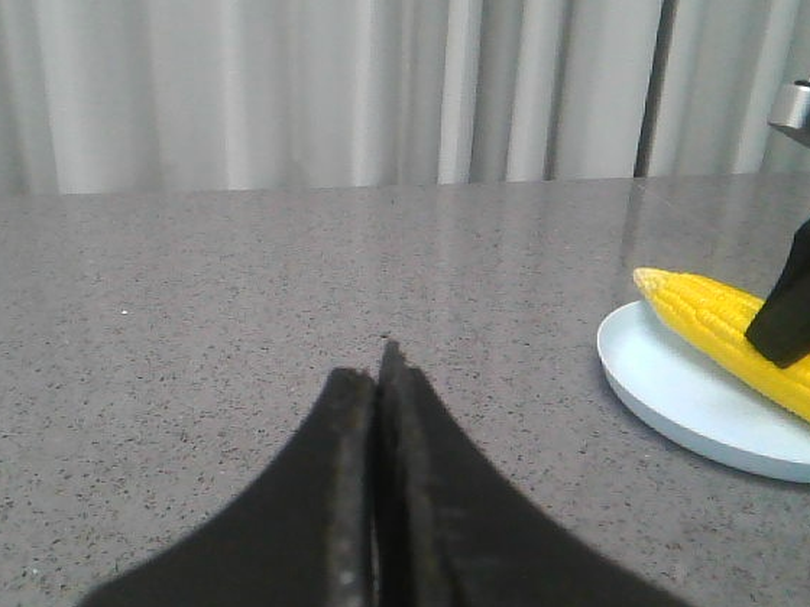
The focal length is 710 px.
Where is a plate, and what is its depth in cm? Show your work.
Location: (673, 386)
Opposite edges: (599, 328), (808, 481)
Apparent size = sqrt((808 - 599)^2 + (481 - 328)^2) = 259 px
Physical size: about 14.4 cm
Depth = focal length * physical size / apparent size = 710 * 14.4 / 259 = 39.5 cm
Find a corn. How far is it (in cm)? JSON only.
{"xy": [708, 311], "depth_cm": 43.5}
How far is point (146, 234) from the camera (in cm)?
65.7
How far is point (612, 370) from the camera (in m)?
0.421
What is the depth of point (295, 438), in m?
0.094
